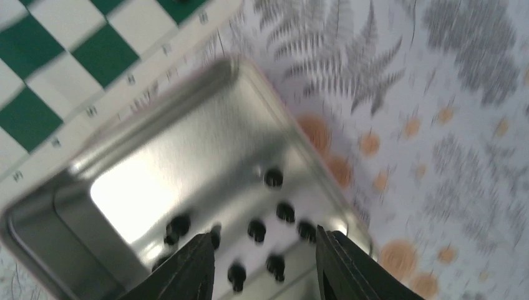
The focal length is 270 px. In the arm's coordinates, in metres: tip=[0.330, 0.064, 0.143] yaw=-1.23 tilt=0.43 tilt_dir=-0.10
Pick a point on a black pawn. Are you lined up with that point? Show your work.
Black pawn: at (276, 260)
Spot straight below the gripper: (243, 185)
Gap right in the image ≈ 0.027 m
Gap up in the image ≈ -0.066 m
Image right, in the arm's axes = (cos(yaw), sin(yaw)) = (cos(-1.23), sin(-1.23)) = (0.334, -0.942)
Image up, in the arm's axes = (-sin(yaw), cos(yaw)) = (0.942, 0.334)
Move = gap right · image right + gap up · image up = 0.027 · (0.334, -0.942) + (-0.066) · (0.942, 0.334) = (-0.053, -0.047) m
Goal = tip + move = (0.330, 0.064) + (-0.053, -0.047) = (0.277, 0.017) m
Distance to move = √((-0.053)² + (-0.047)²) = 0.071 m
Lined up (within 0.02 m)? 0.071 ≥ 0.02, so no
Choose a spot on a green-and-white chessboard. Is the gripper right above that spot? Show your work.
Green-and-white chessboard: at (88, 49)
Spot straight below the gripper: (243, 185)
Gap right in the image ≈ -0.114 m
Gap up in the image ≈ 0.106 m
Image right, in the arm's axes = (cos(yaw), sin(yaw)) = (cos(-1.23), sin(-1.23)) = (0.334, -0.942)
Image up, in the arm's axes = (-sin(yaw), cos(yaw)) = (0.942, 0.334)
Move = gap right · image right + gap up · image up = -0.114 · (0.334, -0.942) + 0.106 · (0.942, 0.334) = (0.062, 0.143) m
Goal = tip + move = (0.330, 0.064) + (0.062, 0.143) = (0.392, 0.207) m
Distance to move = √(0.062² + 0.143²) = 0.156 m
Lined up (within 0.02 m)? 0.156 ≥ 0.02, so no
